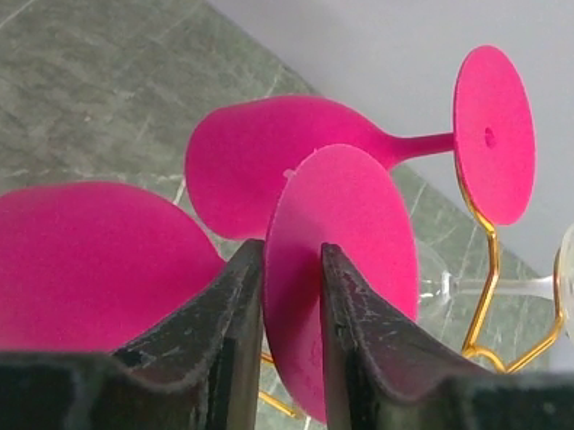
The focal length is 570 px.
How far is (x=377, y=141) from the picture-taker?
0.271 metres

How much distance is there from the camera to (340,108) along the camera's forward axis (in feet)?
0.938

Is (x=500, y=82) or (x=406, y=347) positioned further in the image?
(x=500, y=82)

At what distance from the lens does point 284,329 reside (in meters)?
0.139

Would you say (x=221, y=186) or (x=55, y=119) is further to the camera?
(x=55, y=119)

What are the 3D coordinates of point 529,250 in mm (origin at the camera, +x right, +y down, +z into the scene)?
(382, 55, 890)

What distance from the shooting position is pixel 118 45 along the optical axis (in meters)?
0.445

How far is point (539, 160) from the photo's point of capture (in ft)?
2.039

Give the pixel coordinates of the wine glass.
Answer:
(348,218)

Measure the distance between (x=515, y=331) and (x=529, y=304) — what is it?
2.93 inches

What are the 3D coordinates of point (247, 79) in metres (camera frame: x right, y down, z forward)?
(-0.037, -0.130, 0.539)

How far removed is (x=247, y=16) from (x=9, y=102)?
8.99 inches

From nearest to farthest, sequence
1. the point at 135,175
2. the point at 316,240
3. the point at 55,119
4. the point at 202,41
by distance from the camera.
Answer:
the point at 316,240, the point at 55,119, the point at 135,175, the point at 202,41

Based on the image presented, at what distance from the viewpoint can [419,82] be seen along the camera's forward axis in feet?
1.793

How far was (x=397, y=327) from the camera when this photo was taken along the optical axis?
0.091 m

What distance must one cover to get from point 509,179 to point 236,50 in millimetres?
353

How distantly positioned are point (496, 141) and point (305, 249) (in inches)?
4.96

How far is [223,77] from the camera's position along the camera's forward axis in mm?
518
